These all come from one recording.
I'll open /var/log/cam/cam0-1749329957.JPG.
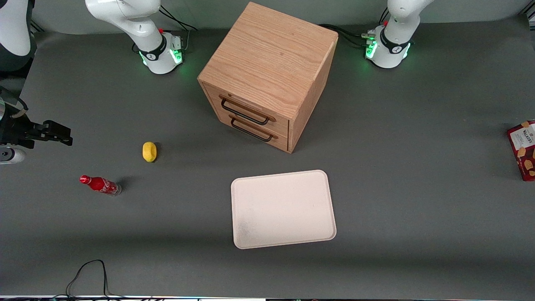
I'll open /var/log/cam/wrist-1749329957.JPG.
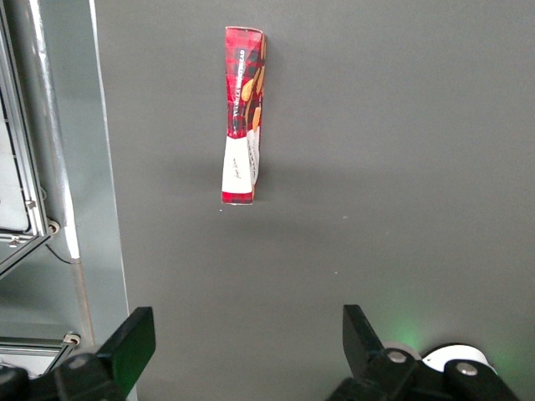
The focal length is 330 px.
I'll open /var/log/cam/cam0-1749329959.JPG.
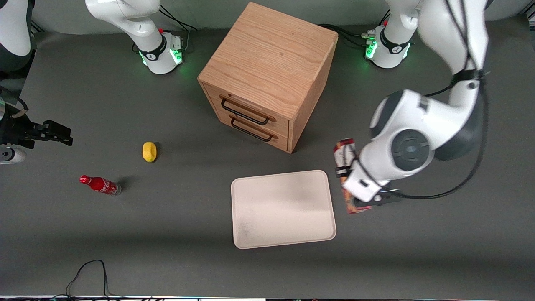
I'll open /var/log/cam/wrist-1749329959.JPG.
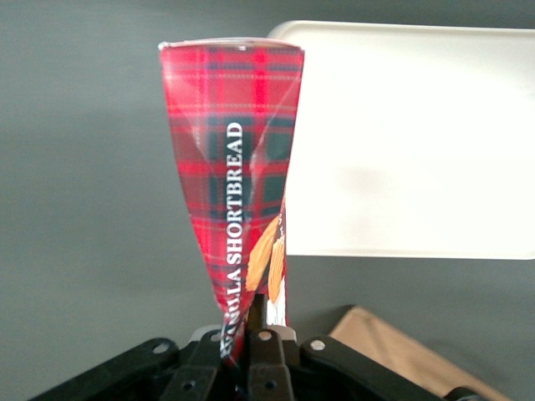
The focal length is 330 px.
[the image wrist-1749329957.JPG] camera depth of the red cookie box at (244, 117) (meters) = 0.391
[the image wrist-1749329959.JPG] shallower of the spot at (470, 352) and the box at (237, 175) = box at (237, 175)
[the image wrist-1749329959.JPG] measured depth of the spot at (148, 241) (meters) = 0.415
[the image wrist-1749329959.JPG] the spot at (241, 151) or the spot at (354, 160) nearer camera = spot at (241, 151)
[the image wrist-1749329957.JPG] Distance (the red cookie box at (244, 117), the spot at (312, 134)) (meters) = 0.146
